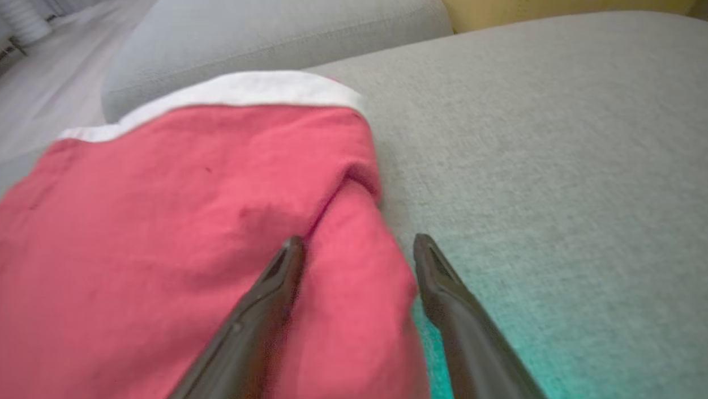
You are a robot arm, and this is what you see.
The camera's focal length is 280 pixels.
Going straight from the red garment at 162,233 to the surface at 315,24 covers 0.386 metres.
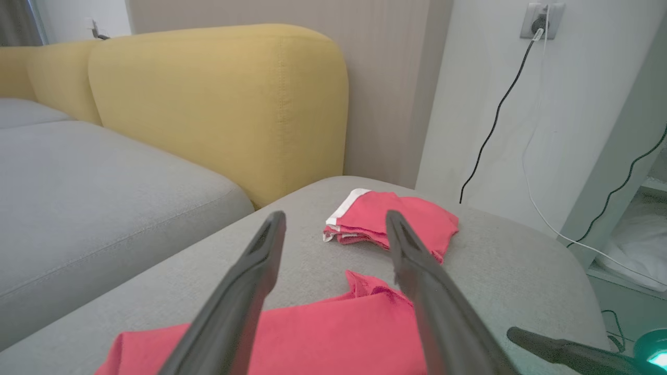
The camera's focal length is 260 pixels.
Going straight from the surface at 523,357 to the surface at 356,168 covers 0.680 metres.
